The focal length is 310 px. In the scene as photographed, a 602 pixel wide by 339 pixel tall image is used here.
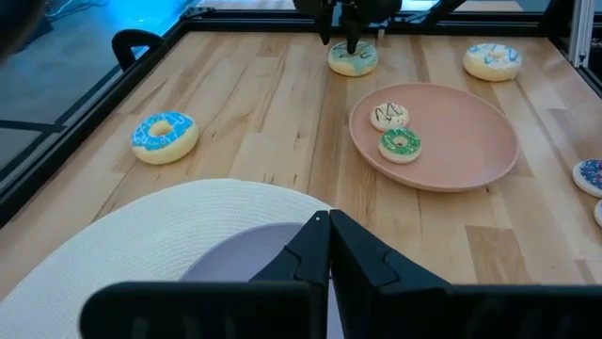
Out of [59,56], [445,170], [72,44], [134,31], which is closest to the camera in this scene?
[445,170]

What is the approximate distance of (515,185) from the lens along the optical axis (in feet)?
1.103

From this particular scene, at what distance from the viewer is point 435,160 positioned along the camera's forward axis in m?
0.358

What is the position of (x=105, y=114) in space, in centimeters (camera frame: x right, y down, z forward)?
(-30.0, -8.9, 45.9)

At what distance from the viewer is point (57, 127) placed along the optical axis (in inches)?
74.15

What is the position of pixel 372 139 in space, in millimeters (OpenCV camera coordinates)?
(88, -41, 383)

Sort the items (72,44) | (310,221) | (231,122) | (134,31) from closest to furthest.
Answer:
(310,221) → (231,122) → (134,31) → (72,44)

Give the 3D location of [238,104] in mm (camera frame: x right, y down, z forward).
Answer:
(-99, -103, 465)

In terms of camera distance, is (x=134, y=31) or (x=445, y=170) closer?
(x=445, y=170)

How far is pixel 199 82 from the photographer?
51.6cm

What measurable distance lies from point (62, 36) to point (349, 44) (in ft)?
11.619

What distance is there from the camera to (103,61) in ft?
8.142

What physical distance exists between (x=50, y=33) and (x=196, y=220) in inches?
148.35

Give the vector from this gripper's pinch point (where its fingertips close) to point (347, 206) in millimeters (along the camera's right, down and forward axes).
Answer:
(37, 17, 218)

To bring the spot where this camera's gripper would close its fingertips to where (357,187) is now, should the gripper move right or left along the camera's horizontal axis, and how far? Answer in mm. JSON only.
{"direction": "right", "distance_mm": 52}

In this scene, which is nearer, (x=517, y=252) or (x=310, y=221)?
(x=310, y=221)

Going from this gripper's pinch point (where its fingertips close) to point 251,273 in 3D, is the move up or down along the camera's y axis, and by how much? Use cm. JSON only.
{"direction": "down", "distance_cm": 7.1}

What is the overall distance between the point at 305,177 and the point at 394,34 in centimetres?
41.5

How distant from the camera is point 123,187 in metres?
0.361

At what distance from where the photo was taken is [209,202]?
0.337m

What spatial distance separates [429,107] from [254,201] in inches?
10.70

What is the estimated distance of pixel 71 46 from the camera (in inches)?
106.56

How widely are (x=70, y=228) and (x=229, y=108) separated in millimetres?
249

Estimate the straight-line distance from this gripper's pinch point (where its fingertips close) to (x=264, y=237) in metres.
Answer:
0.188

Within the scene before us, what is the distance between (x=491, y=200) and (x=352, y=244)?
1.020 ft

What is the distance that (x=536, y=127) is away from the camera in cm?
39.9

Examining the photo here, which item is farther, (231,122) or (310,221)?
(231,122)
